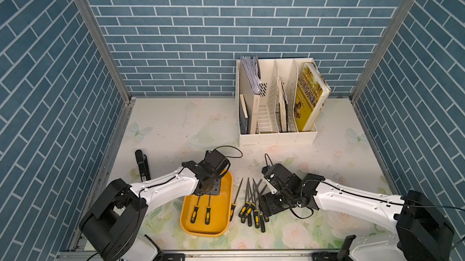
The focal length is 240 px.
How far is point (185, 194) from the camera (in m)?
0.613
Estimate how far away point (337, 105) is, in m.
1.233
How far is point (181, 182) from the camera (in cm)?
58.1
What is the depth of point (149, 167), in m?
0.981
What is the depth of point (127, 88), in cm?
123.2
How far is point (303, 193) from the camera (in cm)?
59.0
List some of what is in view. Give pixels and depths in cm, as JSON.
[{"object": "file tool in pile one", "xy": [247, 205], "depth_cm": 86.7}, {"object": "white file organizer rack", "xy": [277, 98], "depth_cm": 93.2}, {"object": "yellow book in rack", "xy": [313, 92], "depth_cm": 93.8}, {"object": "black book in rack", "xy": [244, 122], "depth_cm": 93.3}]
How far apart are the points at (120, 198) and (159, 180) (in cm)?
8.4
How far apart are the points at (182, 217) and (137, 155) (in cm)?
32.3
